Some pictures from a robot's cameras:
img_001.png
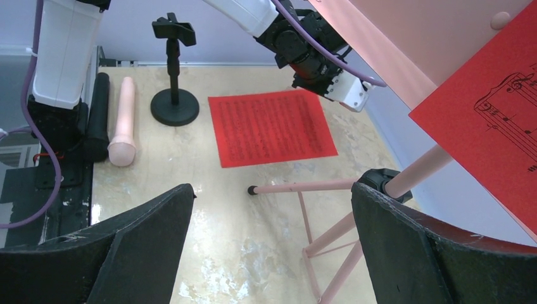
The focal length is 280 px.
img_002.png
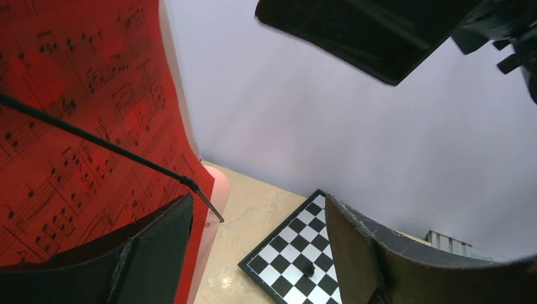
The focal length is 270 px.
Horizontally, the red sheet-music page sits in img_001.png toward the right.
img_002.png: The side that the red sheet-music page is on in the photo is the left.
